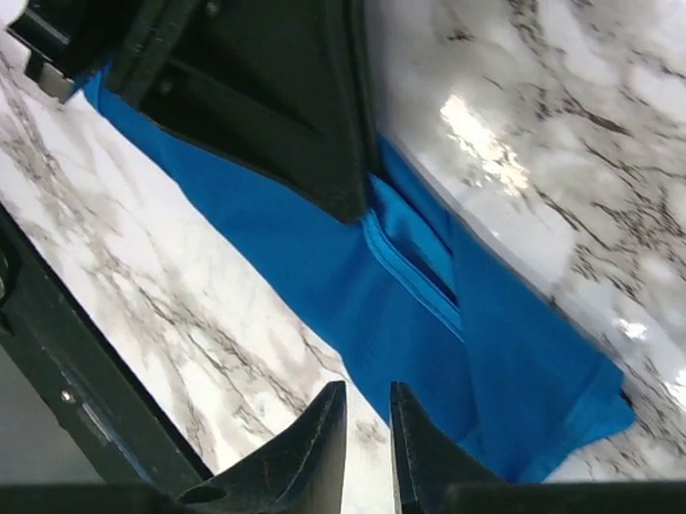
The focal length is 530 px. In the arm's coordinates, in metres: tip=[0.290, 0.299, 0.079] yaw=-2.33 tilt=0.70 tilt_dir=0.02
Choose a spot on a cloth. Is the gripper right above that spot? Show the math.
Cloth: at (416, 305)
Where the gripper would land: (443, 332)
Offset right in the picture ≈ -0.011 m
Offset up in the picture ≈ 0.007 m
Picture right, in the arm's axes = (cos(yaw), sin(yaw)) = (cos(-2.33), sin(-2.33)) = (-0.688, -0.725)
Picture up, in the arm's axes = (-sin(yaw), cos(yaw)) = (0.725, -0.688)
Move = offset right · picture right + offset up · picture up = -0.011 · (-0.688, -0.725) + 0.007 · (0.725, -0.688) = (0.013, 0.003) m
Goal = tip + move = (0.290, 0.299) + (0.013, 0.003) = (0.303, 0.302) m
Distance to move = √(0.013² + 0.003²) = 0.013 m
Lined up (within 0.02 m)? 0.013 < 0.02, so yes
